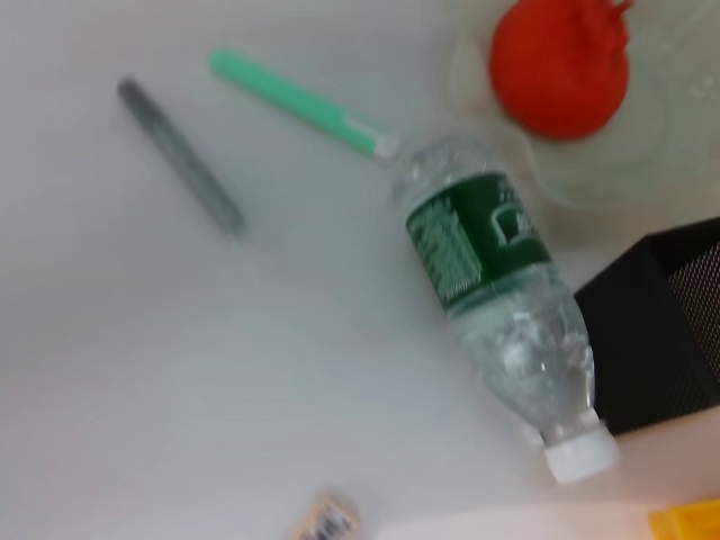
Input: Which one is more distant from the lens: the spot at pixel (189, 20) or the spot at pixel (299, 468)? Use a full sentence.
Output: Of the spot at pixel (189, 20) and the spot at pixel (299, 468), the one with the larger depth is the spot at pixel (189, 20).
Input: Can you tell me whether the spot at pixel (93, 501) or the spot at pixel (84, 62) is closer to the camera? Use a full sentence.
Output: Of the spot at pixel (93, 501) and the spot at pixel (84, 62), the lower depth value goes to the spot at pixel (93, 501).
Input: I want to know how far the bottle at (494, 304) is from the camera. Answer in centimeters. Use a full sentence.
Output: Measured from the camera, the bottle at (494, 304) is 31.4 centimeters away.
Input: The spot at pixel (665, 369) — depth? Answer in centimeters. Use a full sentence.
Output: The image puts the spot at pixel (665, 369) at a depth of 28.4 centimeters.
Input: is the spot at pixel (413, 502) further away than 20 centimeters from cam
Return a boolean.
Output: True
